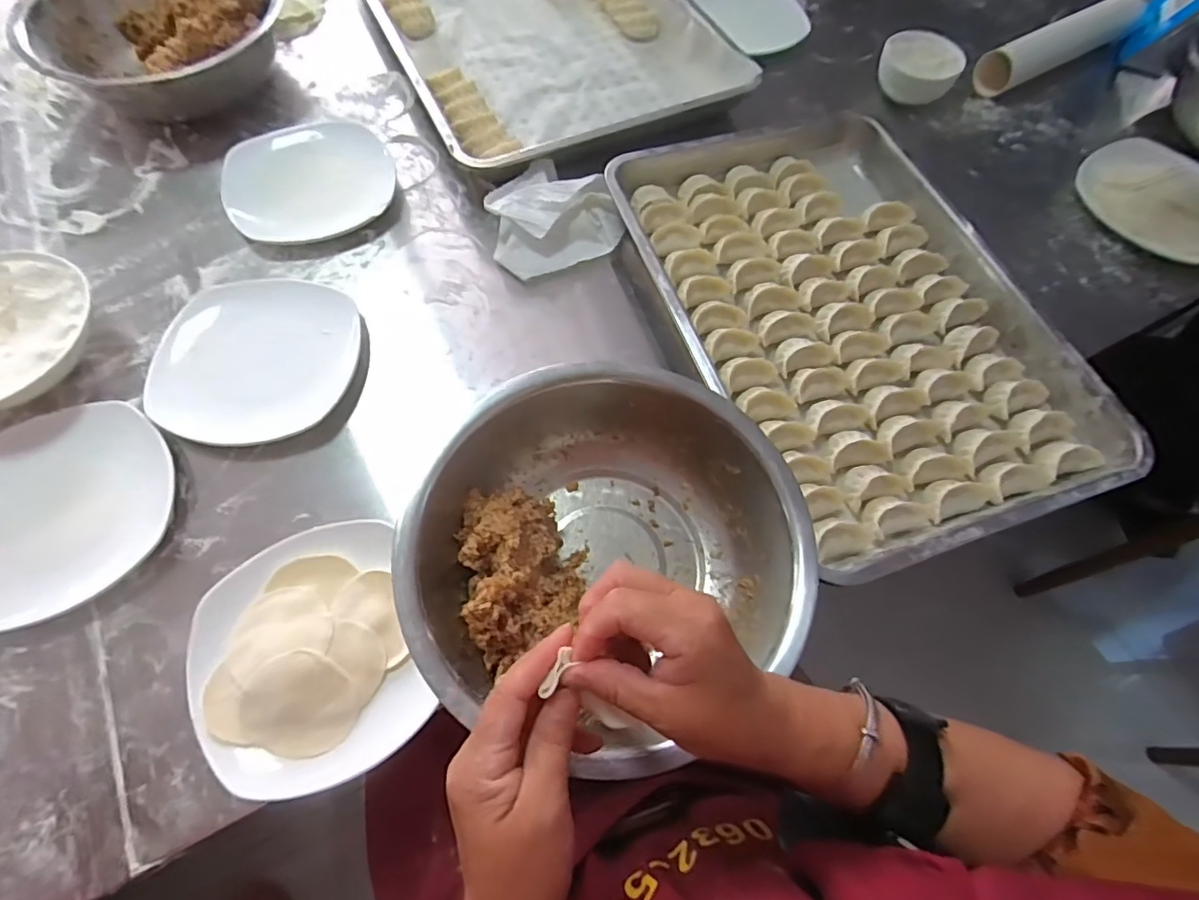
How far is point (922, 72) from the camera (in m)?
0.697
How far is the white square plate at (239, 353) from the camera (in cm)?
52.4
